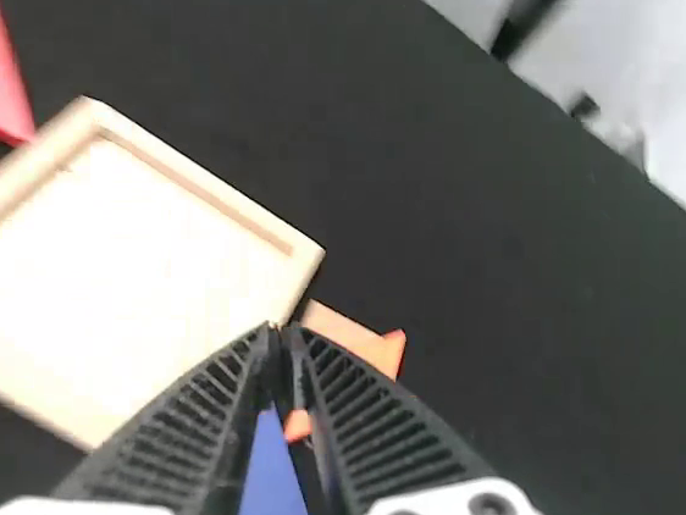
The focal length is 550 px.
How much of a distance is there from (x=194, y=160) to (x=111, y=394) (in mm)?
114

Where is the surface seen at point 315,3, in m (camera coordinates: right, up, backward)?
(-0.018, 0.164, -0.356)

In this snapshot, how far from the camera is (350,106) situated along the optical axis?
324 millimetres

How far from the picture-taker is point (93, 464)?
0.273ft

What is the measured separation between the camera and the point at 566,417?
0.930 feet

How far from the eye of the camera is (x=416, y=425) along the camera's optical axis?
0.095 m

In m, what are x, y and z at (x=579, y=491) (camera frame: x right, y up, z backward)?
(0.109, -0.108, -0.265)

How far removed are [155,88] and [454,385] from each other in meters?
0.203

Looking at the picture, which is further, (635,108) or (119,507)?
(635,108)

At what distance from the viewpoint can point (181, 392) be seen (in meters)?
0.100

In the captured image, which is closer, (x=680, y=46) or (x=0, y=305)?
(x=0, y=305)

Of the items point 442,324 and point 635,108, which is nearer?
point 442,324

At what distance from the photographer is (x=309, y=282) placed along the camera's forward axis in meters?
0.253

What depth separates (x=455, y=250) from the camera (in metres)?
0.306

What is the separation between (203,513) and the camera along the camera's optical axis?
79 millimetres

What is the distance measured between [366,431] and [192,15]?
0.281 metres

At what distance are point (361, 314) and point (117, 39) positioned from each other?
7.26 inches

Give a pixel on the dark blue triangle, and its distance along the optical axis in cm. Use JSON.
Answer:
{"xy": [266, 485], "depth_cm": 19.5}
